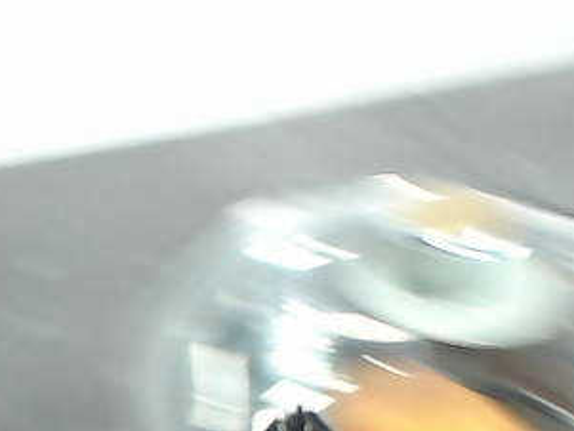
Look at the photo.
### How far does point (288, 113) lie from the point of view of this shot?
79.3 cm

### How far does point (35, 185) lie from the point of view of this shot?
71.3 cm

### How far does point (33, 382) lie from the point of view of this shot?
50.7 cm

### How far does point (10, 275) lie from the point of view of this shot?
60.4 cm

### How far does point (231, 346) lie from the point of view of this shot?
37.2 cm

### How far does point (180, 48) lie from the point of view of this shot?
81.1 cm

